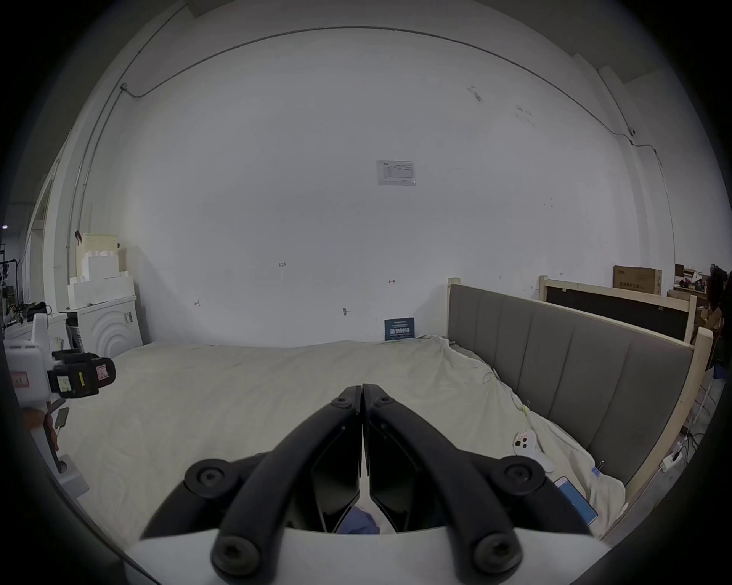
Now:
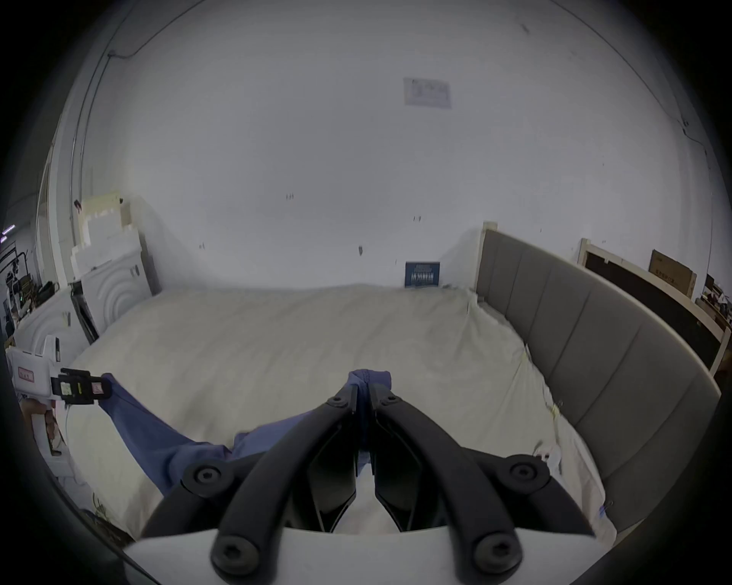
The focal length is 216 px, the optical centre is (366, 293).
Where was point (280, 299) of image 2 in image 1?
[274, 355]
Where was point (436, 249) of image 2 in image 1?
[409, 306]
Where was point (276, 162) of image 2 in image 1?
[271, 232]
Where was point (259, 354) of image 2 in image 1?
[264, 397]
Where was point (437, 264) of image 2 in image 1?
[412, 319]
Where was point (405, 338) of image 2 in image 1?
[390, 378]
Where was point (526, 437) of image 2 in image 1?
[504, 433]
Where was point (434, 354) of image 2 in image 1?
[416, 387]
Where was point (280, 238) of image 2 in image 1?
[273, 300]
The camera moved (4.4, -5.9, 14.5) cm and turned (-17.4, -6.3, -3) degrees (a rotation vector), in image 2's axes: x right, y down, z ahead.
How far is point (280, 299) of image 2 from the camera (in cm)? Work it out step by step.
Match in image 1: (274, 355)
Lens distortion: too large to triangulate
Depth ≈ 94.8 cm
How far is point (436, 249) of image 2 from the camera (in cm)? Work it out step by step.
Match in image 1: (409, 306)
Lens distortion: small
With the camera's turn undone = (409, 306) rotated by (17.4, 6.3, 3) degrees = (437, 242)
Shift in y = 242 - 249 = -7 px, too small to triangulate
Depth ≈ 102.1 cm
